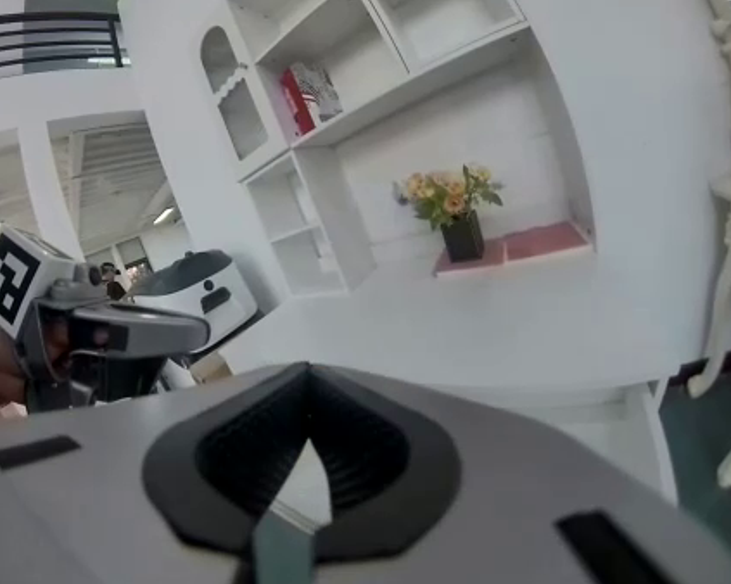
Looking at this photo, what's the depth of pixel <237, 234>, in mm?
Its depth is about 1340 millimetres.

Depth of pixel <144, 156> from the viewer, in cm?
Close to 199.9 centimetres.

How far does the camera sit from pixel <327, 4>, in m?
Depth: 0.431 metres.

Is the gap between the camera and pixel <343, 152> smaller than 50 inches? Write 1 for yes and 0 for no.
1

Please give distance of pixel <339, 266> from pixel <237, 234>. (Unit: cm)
I'd say 85.0 centimetres.

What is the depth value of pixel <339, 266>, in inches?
32.8 inches or so.

